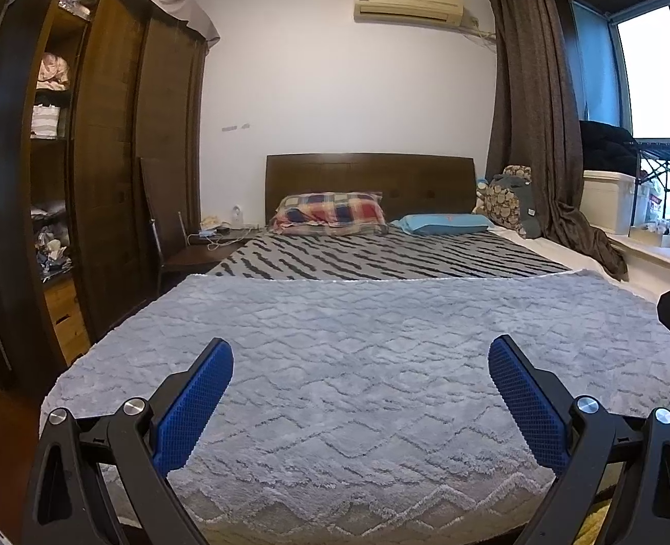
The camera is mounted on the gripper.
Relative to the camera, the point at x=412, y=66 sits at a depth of 1.88 metres.
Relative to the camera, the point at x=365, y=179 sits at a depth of 2.06 metres.
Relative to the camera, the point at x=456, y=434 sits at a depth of 0.35 metres.
